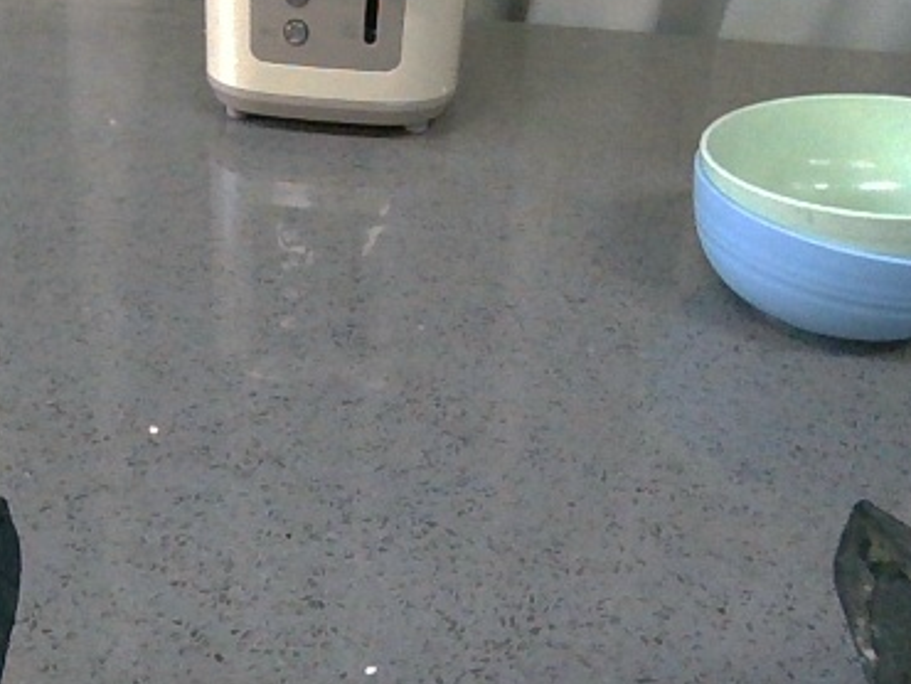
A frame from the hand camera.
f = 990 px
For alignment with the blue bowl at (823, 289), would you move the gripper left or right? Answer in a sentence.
Relative to the end effector, the blue bowl at (823, 289) falls on the right.
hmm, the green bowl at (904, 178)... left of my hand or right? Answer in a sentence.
To line up with the green bowl at (904, 178), the gripper must shift right.
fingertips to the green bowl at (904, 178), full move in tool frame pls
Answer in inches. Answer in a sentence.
The gripper should go 9.9 in right, 3.6 in down and 13.3 in forward.
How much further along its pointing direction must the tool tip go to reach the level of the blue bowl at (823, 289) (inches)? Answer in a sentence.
The approach depth from the fingertips to the blue bowl at (823, 289) is about 9.9 in.
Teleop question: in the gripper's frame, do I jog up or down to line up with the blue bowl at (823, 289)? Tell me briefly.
It's down in the gripper's frame.
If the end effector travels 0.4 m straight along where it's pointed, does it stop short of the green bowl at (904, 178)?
No
